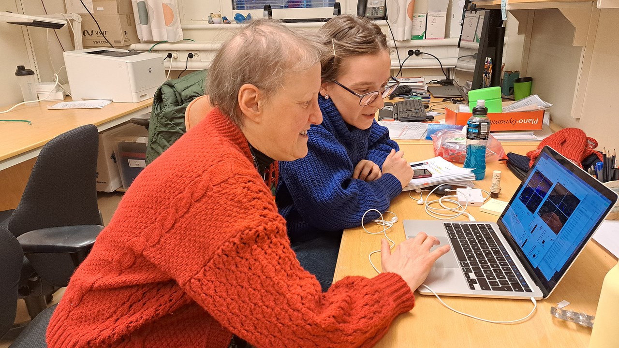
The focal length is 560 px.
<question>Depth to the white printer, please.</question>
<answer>It's 2.60 meters away.</answer>
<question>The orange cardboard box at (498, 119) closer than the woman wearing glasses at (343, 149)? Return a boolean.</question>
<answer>false</answer>
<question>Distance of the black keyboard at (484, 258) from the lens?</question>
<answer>It's about 1.11 meters away.</answer>
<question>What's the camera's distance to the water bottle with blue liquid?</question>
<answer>Around 1.50 meters.</answer>
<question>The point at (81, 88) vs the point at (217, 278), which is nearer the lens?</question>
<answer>The point at (217, 278) is nearer.</answer>
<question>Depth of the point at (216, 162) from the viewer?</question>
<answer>Roughly 0.91 meters.</answer>
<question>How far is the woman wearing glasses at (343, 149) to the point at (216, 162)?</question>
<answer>Just about 0.47 meters.</answer>
